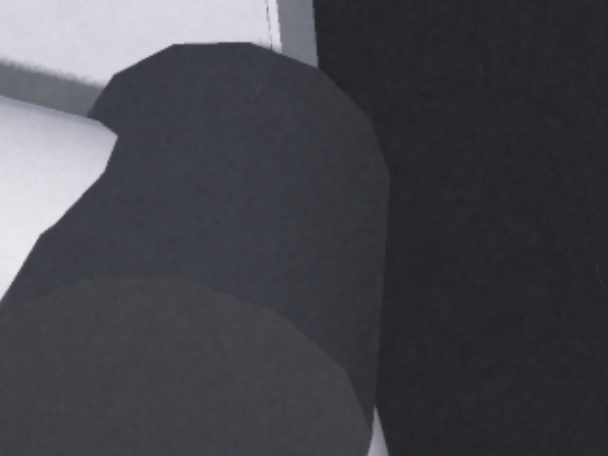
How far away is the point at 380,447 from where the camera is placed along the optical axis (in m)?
0.307

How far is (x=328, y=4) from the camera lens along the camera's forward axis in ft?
3.810

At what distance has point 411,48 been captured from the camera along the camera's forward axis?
107.7cm

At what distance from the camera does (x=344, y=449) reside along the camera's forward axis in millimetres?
238

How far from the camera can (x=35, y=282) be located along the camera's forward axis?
0.227m
